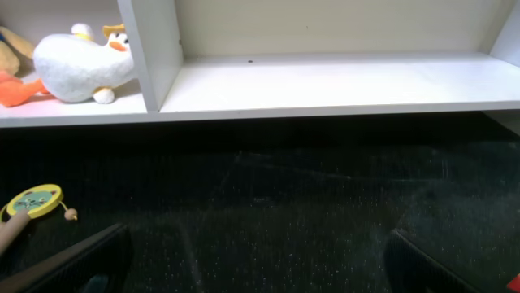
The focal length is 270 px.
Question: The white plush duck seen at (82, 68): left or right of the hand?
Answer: left

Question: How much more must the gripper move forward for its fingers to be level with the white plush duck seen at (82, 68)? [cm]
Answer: approximately 21.6 centimetres

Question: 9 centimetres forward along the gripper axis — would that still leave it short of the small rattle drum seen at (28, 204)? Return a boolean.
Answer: true

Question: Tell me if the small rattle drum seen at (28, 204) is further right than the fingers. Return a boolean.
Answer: false

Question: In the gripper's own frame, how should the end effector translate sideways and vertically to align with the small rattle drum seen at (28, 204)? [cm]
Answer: 25.4 centimetres left, then 11.6 centimetres down

